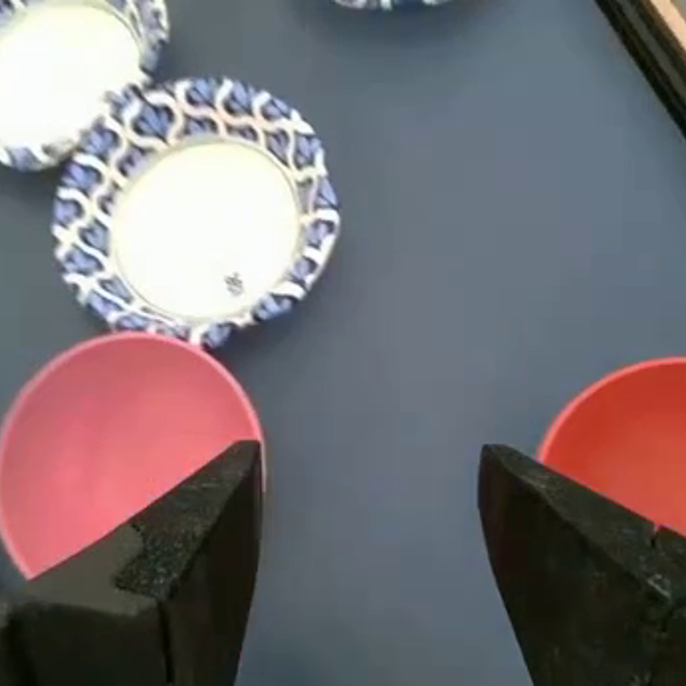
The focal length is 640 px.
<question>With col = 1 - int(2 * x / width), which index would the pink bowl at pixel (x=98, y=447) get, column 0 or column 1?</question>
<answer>Column 1.</answer>
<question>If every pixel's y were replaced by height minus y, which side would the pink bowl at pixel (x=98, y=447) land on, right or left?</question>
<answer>Left.</answer>
